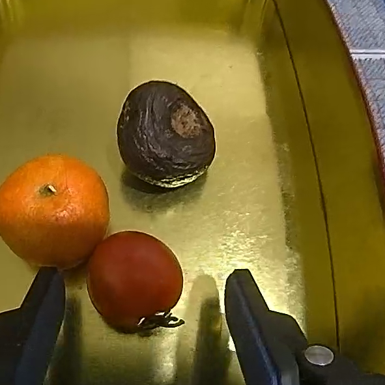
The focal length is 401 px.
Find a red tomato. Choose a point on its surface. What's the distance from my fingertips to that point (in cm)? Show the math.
Where the fingertips would meet: at (142, 276), depth ≈ 13.1 cm
Red tomato: at (134, 287), depth ≈ 11.8 cm
Forward = object depth − fingertip depth = 11.8 − 13.1 = -1.3 cm
Right of the fingertips ≈ -0.2 cm
Down from the fingertips ≈ 0.0 cm
Straight-line distance = √(forward² + right² + down²) = √((-1.3)² + (-0.2)² + 0.0²) = 1.3 cm
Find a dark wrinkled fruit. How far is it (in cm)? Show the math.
Pixel: (165, 133)
Edge pixels: (165, 81), (165, 189)
Size in pixels = 189 − 81 = 108 px
True size ≈ 4.0 cm
Depth = focal length × true size / size in pixels = 401 × 4.0 / 108 = 14.9 cm
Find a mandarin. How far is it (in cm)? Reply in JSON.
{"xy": [52, 209], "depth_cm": 12.3}
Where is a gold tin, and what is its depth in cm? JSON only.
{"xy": [343, 97], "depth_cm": 14.0}
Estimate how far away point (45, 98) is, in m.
0.181
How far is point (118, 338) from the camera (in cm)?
13.4
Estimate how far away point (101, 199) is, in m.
0.131
